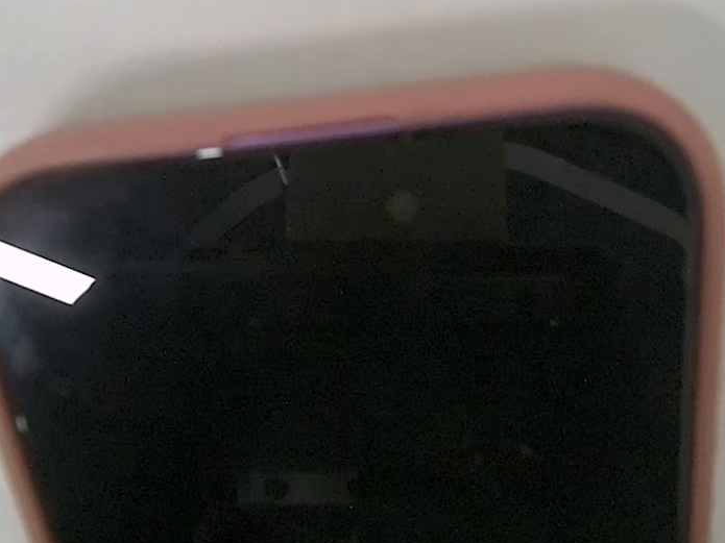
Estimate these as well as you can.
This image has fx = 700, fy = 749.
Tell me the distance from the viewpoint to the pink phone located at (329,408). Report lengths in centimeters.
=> 7.7
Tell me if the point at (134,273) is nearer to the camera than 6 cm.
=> no
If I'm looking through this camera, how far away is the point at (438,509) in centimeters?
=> 7.9
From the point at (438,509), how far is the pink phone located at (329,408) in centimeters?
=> 1.7
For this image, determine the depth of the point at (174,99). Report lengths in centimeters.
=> 7.1
